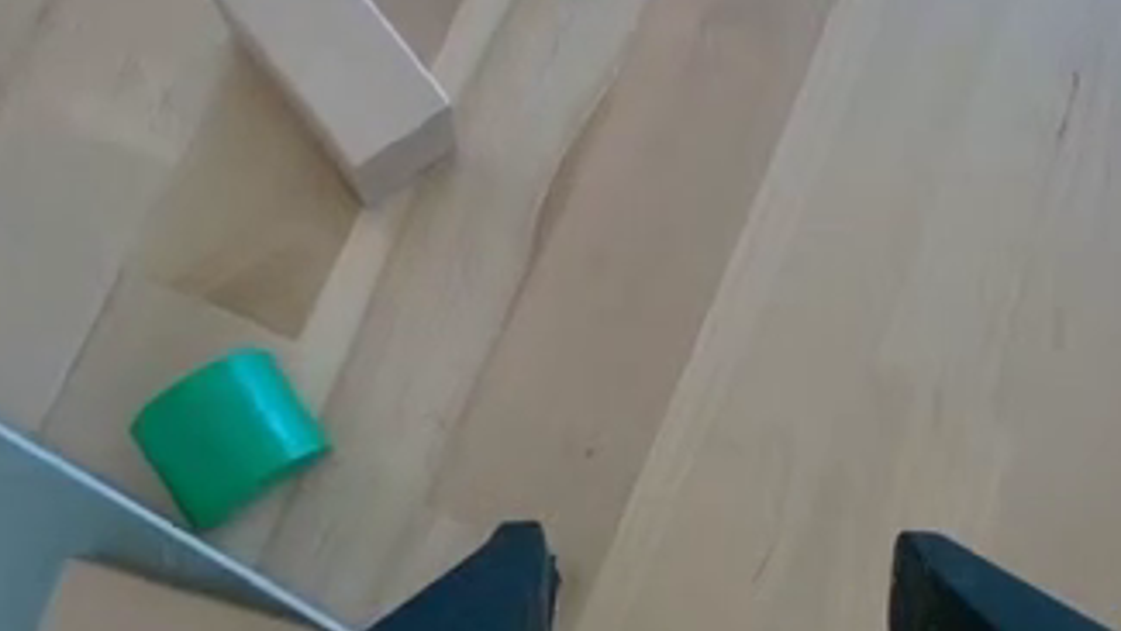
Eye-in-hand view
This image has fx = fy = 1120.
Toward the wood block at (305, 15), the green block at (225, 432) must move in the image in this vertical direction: up.
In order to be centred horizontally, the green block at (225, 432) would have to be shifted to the right.
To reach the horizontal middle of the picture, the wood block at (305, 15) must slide right.
